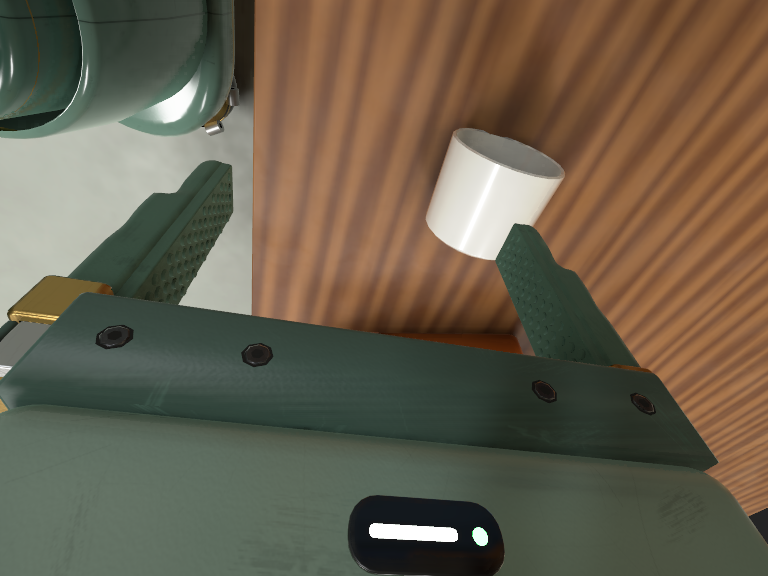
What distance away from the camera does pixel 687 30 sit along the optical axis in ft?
0.71

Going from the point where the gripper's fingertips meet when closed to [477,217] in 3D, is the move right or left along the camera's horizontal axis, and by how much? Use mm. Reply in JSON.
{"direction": "right", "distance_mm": 58}

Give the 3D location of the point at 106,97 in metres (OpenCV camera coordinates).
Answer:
(-0.347, -0.238, 0.465)

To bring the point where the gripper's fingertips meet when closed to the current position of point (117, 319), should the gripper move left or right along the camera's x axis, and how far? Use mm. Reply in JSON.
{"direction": "left", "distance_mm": 39}

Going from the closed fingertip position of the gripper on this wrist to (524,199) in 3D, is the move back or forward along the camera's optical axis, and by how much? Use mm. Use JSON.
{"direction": "forward", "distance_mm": 59}

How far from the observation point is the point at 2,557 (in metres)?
0.04

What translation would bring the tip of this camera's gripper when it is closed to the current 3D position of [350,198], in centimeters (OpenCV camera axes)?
(-2.2, -3.9, 13.0)

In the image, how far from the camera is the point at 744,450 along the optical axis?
0.55 m

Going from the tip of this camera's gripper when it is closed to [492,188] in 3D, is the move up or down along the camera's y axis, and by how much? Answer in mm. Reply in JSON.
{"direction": "up", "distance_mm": 27}

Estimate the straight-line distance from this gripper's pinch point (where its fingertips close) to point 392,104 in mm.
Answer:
126

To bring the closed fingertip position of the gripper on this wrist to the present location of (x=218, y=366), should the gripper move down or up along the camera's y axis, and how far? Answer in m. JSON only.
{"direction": "down", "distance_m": 0.040}

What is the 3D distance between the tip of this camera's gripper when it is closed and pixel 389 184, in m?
0.13

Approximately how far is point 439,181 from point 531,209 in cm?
5.9

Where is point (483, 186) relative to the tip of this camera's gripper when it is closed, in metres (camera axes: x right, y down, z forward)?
(0.059, -0.028, 0.058)

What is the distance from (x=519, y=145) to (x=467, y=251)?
0.282 feet

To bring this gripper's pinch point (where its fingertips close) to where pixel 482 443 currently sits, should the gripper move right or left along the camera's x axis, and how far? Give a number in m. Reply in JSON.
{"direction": "right", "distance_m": 0.018}

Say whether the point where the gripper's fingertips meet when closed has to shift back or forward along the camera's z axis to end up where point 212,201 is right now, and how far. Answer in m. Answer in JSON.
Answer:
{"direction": "back", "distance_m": 0.031}

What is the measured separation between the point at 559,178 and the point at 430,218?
79mm

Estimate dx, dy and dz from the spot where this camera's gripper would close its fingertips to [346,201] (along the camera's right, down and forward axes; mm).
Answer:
(-25, -37, 132)

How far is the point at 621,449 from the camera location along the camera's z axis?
0.201 feet
